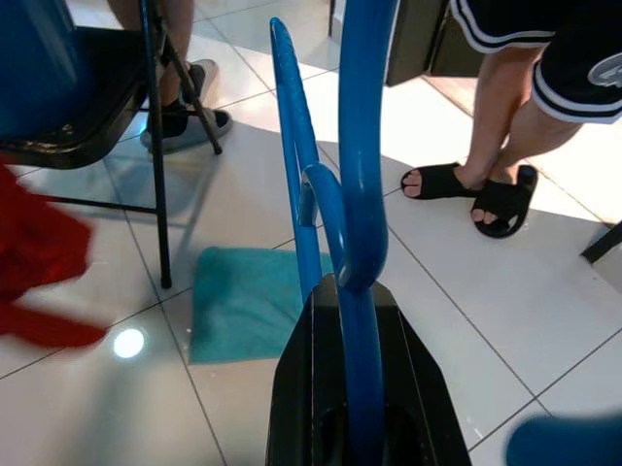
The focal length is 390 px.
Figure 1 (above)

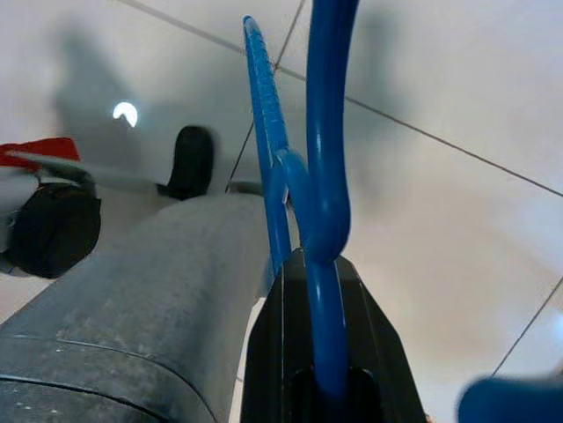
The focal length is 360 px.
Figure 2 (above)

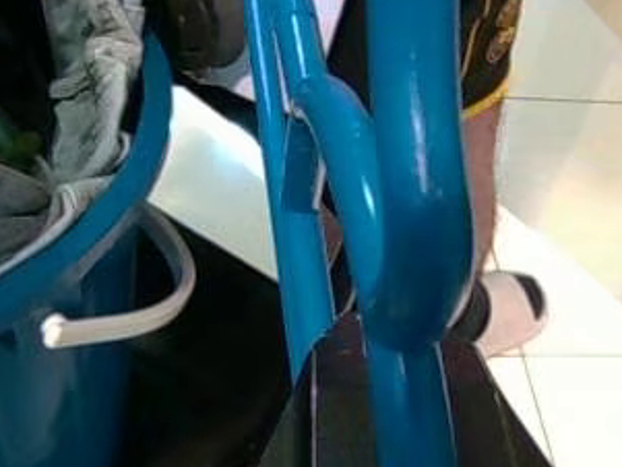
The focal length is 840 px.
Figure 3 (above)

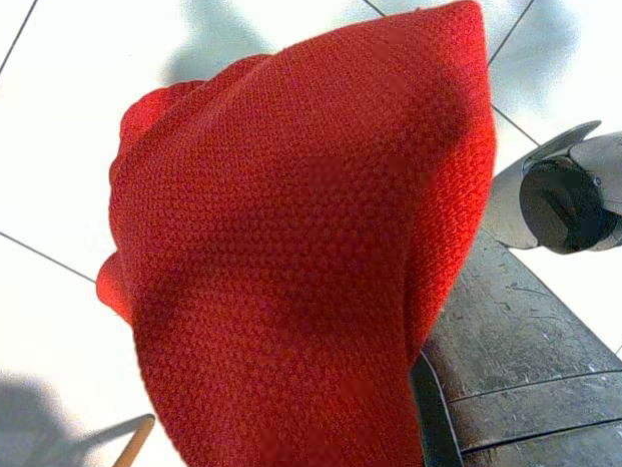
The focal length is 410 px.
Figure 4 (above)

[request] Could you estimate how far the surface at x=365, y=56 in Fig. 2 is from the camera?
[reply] 55 centimeters
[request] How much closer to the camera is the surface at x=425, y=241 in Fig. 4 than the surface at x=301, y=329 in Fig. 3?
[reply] 8 centimeters
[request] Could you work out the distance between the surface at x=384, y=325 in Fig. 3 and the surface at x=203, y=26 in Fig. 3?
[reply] 39 centimeters
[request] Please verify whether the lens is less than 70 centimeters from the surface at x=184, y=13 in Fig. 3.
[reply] Yes
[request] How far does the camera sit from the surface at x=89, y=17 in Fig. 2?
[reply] 58 centimeters
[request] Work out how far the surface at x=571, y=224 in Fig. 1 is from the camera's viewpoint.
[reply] 100 centimeters
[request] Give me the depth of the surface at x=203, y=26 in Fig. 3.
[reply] 44 centimeters
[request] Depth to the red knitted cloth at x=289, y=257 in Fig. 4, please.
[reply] 6 centimeters
